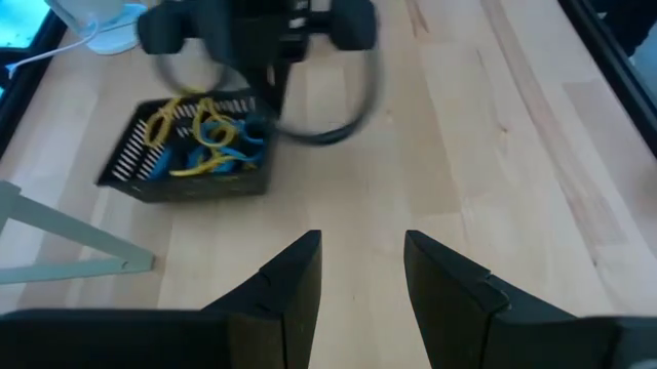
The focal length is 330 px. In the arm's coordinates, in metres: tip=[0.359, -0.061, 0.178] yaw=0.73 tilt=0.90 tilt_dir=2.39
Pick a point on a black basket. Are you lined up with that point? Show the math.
Black basket: pixel (133, 159)
Where the gripper would land if it went straight down: (369, 330)
Offset right in the image ≈ -0.227 m
Offset up in the image ≈ 0.156 m
Image right, in the arm's axes = (cos(yaw), sin(yaw)) = (cos(0.73), sin(0.73)) = (0.745, 0.667)
Image up, in the arm's axes = (-sin(yaw), cos(yaw)) = (-0.667, 0.745)
Move = offset right × image right + offset up × image up = -0.227 × (0.745, 0.667) + 0.156 × (-0.667, 0.745) = (-0.273, -0.035) m
Goal = tip + move = (0.359, -0.061) + (-0.273, -0.035) = (0.086, -0.096) m
Distance to move = √((-0.273)² + (-0.035)²) = 0.275 m
Lined up (within 0.02 m)? 0.275 ≥ 0.02, so no
